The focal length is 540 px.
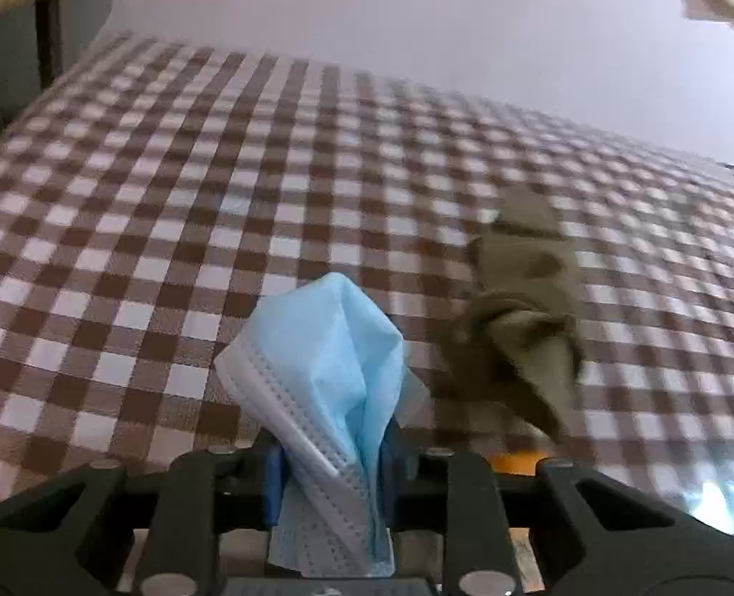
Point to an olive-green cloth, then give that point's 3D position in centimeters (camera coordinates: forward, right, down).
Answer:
[528, 309], at (15.7, 4.9, 0.3)

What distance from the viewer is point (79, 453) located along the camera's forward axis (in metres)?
0.142

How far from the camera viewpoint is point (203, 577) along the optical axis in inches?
2.34

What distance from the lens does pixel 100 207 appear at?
225 mm

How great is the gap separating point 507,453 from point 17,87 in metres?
1.095

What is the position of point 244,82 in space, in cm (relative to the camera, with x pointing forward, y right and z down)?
(35.5, -8.7, -15.6)

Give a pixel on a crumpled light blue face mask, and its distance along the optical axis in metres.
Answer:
(325, 367), 0.116 metres

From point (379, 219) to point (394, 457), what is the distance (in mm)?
169

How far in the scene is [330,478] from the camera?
11.1cm

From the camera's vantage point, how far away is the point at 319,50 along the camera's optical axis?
80.9 cm

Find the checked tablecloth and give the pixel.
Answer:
(116, 215)

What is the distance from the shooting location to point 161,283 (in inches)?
7.89

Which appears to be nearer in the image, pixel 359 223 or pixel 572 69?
pixel 359 223

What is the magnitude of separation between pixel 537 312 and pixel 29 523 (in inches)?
5.58

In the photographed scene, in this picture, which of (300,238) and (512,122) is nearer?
(300,238)

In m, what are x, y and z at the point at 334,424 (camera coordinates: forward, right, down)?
(0.113, -0.007, 0.027)

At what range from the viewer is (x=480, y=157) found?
1.085ft

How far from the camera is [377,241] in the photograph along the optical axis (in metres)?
0.246

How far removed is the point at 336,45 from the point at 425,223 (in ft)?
2.156
